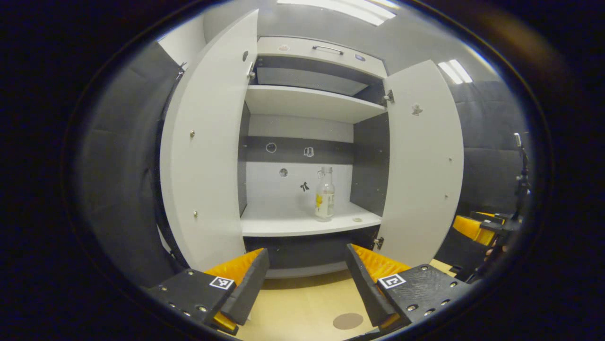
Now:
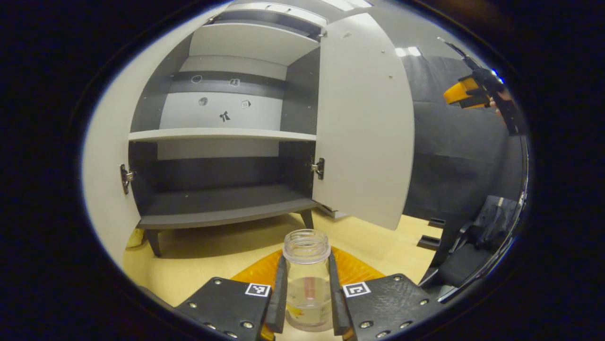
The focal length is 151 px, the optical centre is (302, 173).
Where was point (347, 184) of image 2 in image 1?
[393, 257]
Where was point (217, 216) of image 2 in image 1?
[306, 271]
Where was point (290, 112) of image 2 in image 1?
[360, 181]
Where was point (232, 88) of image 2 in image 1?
[307, 158]
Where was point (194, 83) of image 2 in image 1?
[269, 152]
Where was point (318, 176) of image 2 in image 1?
[377, 246]
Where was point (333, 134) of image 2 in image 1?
[393, 223]
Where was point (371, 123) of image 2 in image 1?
[418, 227]
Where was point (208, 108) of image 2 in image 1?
[289, 179]
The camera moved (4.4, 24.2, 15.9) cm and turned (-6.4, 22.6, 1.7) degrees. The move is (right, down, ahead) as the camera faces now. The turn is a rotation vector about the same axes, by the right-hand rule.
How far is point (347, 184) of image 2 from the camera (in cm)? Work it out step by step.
Match in image 1: (393, 257)
Lens distortion: too large to triangulate
Estimated depth ≈ 33.8 cm
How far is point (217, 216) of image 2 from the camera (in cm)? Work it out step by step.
Match in image 1: (306, 271)
Lens distortion: too large to triangulate
Estimated depth ≈ 30.2 cm
